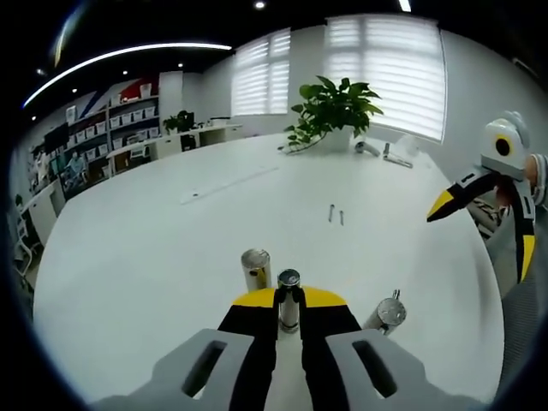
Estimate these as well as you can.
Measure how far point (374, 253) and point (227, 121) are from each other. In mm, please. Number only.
3811

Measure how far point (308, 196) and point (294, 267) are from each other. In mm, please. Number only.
185

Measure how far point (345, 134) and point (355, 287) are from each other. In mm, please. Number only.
707

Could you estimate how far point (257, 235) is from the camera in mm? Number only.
242

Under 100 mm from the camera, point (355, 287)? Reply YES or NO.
NO.

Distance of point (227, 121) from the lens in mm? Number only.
3269

